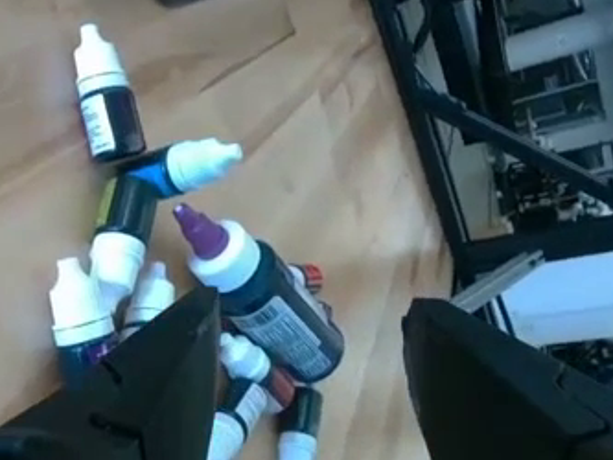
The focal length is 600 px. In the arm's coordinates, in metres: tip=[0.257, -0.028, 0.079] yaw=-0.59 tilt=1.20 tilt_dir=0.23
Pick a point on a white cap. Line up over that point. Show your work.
White cap: at (96, 56)
Spot straight below the gripper: (33, 351)
Offset right in the picture ≈ 0.001 m
Offset up in the picture ≈ 0.086 m
Picture right, in the arm's axes = (cos(yaw), sin(yaw)) = (cos(-0.59), sin(-0.59)) = (0.831, -0.556)
Picture up, in the arm's axes = (-sin(yaw), cos(yaw)) = (0.556, 0.831)
Move = offset right × picture right + offset up × picture up = 0.001 × (0.831, -0.556) + 0.086 × (0.556, 0.831) = (0.049, 0.071) m
Target = tip + move = (0.257, -0.028) + (0.049, 0.071) = (0.306, 0.043) m
Length of the move = √(0.049² + 0.071²) = 0.086 m
Lined up before the move (within 0.02 m)? 0.086 ≥ 0.02, so no
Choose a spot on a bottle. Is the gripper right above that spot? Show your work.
Bottle: at (271, 308)
Spot straight below the gripper: (33, 351)
Offset right in the picture ≈ 0.081 m
Offset up in the picture ≈ 0.025 m
Picture right, in the arm's axes = (cos(yaw), sin(yaw)) = (cos(-0.59), sin(-0.59)) = (0.831, -0.556)
Picture up, in the arm's axes = (-sin(yaw), cos(yaw)) = (0.556, 0.831)
Move = offset right × picture right + offset up × picture up = 0.081 × (0.831, -0.556) + 0.025 × (0.556, 0.831) = (0.081, -0.024) m
Target = tip + move = (0.257, -0.028) + (0.081, -0.024) = (0.338, -0.052) m
Length of the move = √(0.081² + (-0.024)²) = 0.084 m
Lined up (within 0.02 m)? 0.084 ≥ 0.02, so no
